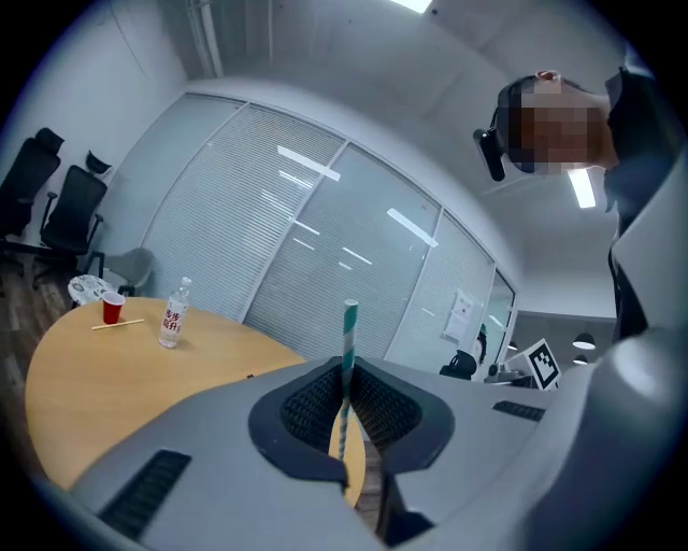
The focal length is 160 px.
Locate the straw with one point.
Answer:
(349,334)

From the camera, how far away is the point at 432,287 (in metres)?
1.337

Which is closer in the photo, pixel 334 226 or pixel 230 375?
pixel 230 375

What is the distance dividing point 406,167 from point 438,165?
0.496m

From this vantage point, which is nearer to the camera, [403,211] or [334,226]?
[334,226]

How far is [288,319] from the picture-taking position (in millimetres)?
1051

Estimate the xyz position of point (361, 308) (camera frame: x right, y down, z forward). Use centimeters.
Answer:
(13.3, 22.3, 117.4)

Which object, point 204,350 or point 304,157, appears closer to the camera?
point 204,350

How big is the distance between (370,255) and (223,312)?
3.682ft

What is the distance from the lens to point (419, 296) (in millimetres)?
1297

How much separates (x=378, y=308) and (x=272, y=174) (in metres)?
1.289

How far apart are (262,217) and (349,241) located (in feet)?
2.095

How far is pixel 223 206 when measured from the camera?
37.20 inches

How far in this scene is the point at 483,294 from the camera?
154.1 cm

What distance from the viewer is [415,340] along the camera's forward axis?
1.282m

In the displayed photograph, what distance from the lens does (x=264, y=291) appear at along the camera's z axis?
1.018 m

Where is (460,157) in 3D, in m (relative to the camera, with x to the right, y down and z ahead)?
(1.411, -1.455, 1.439)

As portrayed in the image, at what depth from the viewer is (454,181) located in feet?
4.916
